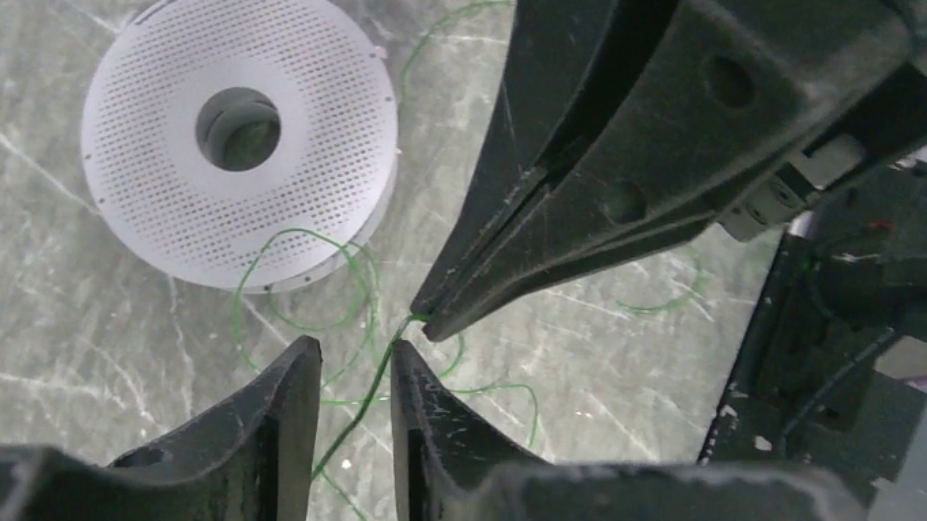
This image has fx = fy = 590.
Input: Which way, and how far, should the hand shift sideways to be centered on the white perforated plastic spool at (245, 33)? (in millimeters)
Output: 81 to the left
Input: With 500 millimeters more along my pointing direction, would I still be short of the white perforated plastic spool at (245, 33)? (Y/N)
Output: N
